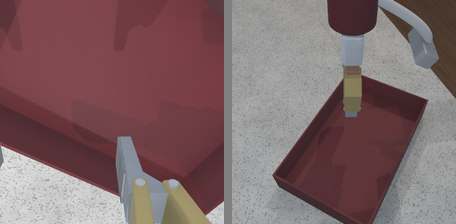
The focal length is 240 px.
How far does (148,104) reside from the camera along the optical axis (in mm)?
247

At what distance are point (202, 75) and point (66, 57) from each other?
5.08 inches

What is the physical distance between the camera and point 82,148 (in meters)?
0.256

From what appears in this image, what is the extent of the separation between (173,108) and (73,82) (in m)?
0.104

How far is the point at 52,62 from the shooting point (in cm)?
21.6

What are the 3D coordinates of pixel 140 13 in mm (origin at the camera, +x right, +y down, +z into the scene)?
(23, -82, 203)

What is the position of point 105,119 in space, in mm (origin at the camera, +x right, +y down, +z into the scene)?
(-7, 8, 252)

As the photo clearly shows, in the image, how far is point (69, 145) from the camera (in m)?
0.248

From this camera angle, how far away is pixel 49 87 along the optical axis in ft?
0.749

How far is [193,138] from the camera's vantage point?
0.273 metres

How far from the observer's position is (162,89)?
0.787ft

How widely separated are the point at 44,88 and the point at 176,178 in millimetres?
192

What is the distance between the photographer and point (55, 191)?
11.89 inches

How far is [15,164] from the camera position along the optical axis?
10.83 inches

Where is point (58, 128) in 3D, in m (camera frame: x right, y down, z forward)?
(-0.057, 0.018, 0.252)
